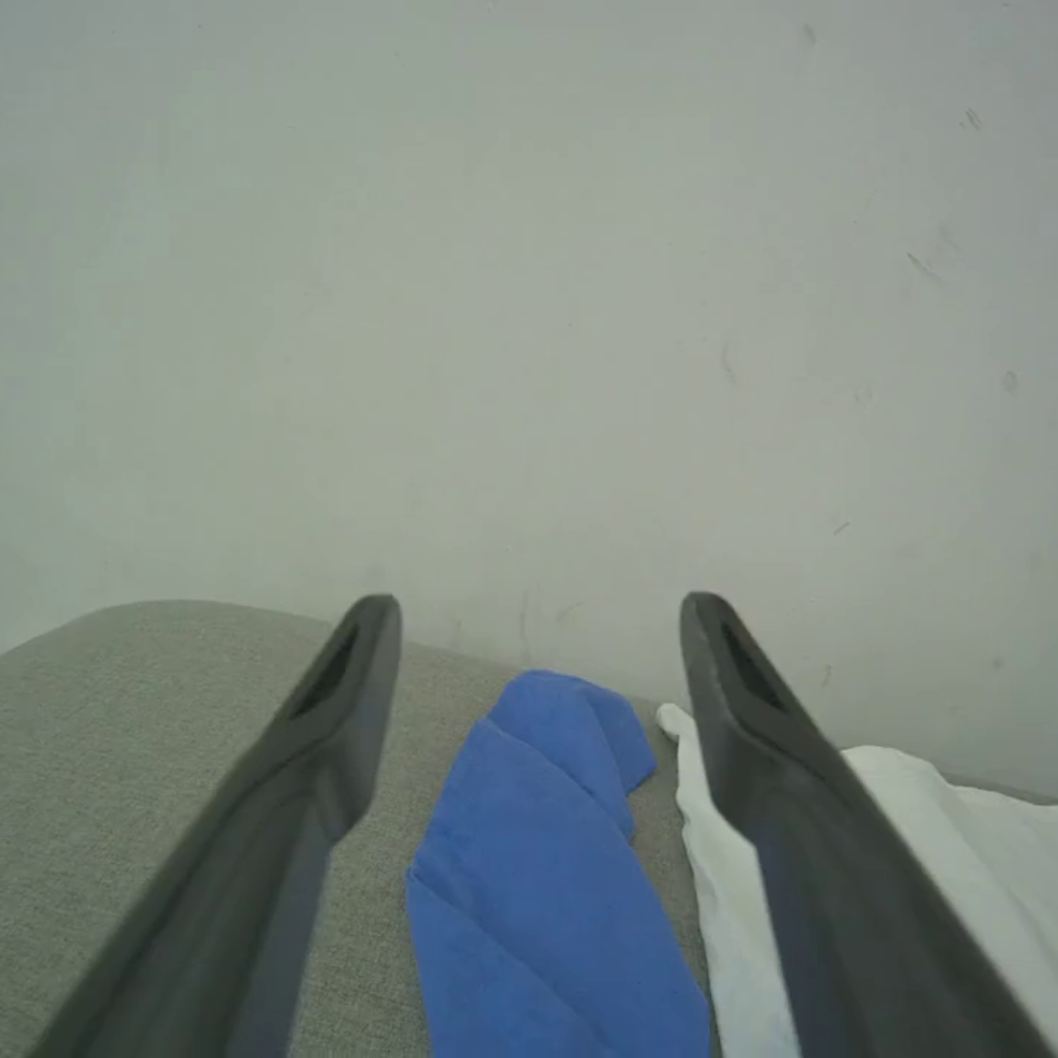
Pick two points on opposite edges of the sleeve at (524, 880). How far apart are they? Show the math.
True span ~ 9.2 cm
Edge pixels: (406, 902), (637, 860)
Span in pixels = sqrt((637 - 406)**2 + (902 - 860)**2) = 235 px
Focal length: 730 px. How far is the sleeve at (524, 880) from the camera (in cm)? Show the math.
Distance = focal length * true span / span in pixels = 730 * 9.2 / 235 = 28.6 cm
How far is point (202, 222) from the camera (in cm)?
55.6
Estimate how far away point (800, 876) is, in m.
0.064
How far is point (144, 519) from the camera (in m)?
0.651
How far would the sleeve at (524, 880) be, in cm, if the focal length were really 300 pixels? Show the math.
Distance = focal length * true span / span in pixels = 300 * 9.2 / 235 = 11.7 cm
